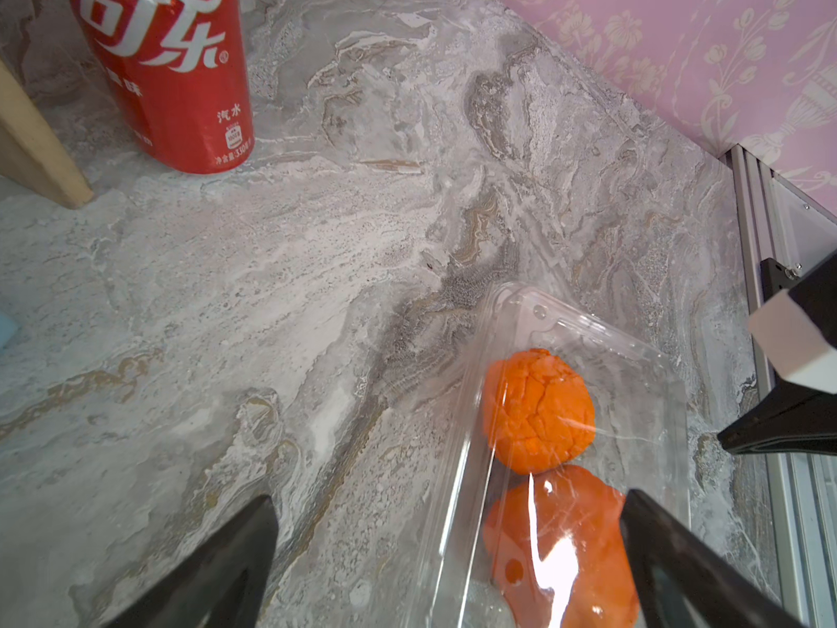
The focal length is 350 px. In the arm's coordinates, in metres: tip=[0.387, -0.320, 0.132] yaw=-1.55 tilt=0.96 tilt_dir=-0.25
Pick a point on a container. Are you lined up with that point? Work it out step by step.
Container: at (167, 46)
Spot straight below the gripper: (377, 497)
Offset right in the picture ≈ -0.121 m
Offset up in the picture ≈ 0.169 m
Picture right, in the arm's axes = (cos(yaw), sin(yaw)) = (cos(-1.55), sin(-1.55)) = (0.021, -1.000)
Picture up, in the arm's axes = (-sin(yaw), cos(yaw)) = (1.000, 0.021)
Move = offset right × picture right + offset up × picture up = -0.121 × (0.021, -1.000) + 0.169 × (1.000, 0.021) = (0.166, 0.125) m
Target = tip + move = (0.387, -0.320) + (0.166, 0.125) = (0.553, -0.195) m
Length of the move = √(0.166² + 0.125²) = 0.208 m
Lined up (within 0.02 m)? 0.208 ≥ 0.02, so no
